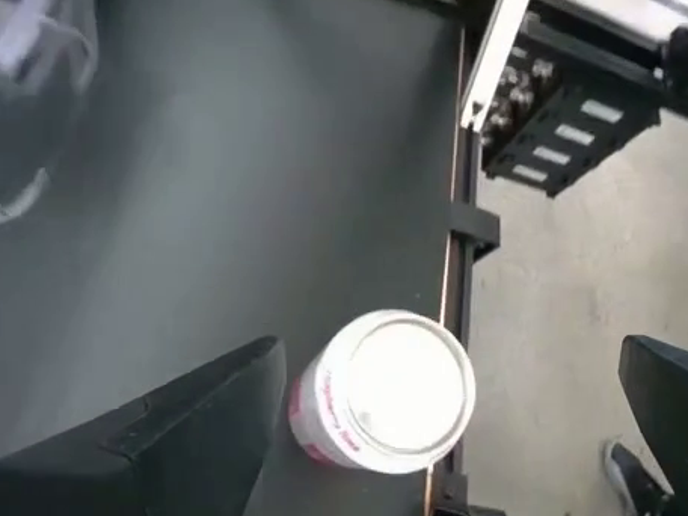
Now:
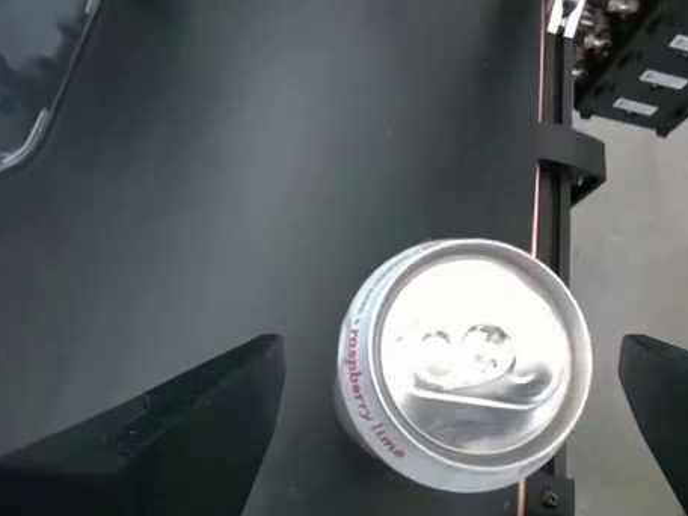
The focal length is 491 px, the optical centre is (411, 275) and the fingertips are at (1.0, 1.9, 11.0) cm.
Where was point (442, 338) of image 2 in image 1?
[387, 378]
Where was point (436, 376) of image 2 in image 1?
[383, 399]
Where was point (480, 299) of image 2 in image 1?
[410, 354]
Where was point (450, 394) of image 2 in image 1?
[391, 410]
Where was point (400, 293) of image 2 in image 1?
[360, 347]
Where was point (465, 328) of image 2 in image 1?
[401, 376]
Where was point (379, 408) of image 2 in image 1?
[346, 420]
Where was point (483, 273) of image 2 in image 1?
[414, 337]
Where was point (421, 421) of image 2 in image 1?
[372, 428]
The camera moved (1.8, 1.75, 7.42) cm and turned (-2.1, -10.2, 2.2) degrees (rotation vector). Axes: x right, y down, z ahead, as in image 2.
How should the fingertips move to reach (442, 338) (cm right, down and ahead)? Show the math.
Same point in image 1: (387, 378)
Lens distortion: small
Corrected for the turn = (387, 378) rotated by (2.1, 10.2, -2.2) degrees = (478, 359)
Shift in x = 478 - 442 = 36 px
Pixels from centre = 478 - 411 = 67 px
Depth = (focal length * move right - pixels from centre * move ahead) / shift = (491 * 1.8 - 67 * 7.42) / 36 = (883.8 - 497.14) / 36 = 386.66 / 36 = 10.7 cm
Right of the camera = (x - centre x) * depth / focal length = (442 - 411) * 10.7 / 491 = 0.7 cm
Down from the camera = (y - centre y) * depth / focal length = (338 - 275) * 10.7 / 491 = 1.4 cm
From the fingertips = (right, down, depth) - fingertips = (0.7, 1.4, 10.7) - (1.0, 1.9, 11.0) = (-0.3, -0.5, -0.3) cm
Between the fingers? yes
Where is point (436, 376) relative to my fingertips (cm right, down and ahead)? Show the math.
Same point in image 1: (383, 399)
Lens distortion: small
Corrected for the turn = (383, 399) rotated by (2.1, 10.2, -2.2) degrees = (475, 380)
Shift in x = 475 - 436 = 39 px
Pixels from centre = 475 - 411 = 64 px
Depth = (focal length * move right - pixels from centre * move ahead) / shift = (491 * 1.8 - 64 * 7.42) / 39 = (883.8 - 474.88) / 39 = 408.92 / 39 = 10.5 cm
Right of the camera = (x - centre x) * depth / focal length = (436 - 411) * 10.5 / 491 = 0.5 cm
Down from the camera = (y - centre y) * depth / focal length = (376 - 275) * 10.5 / 491 = 2.2 cm
From the fingertips = (right, down, depth) - fingertips = (0.5, 2.2, 10.5) - (1.0, 1.9, 11.0) = (-0.5, 0.3, -0.5) cm
Between the fingers? yes
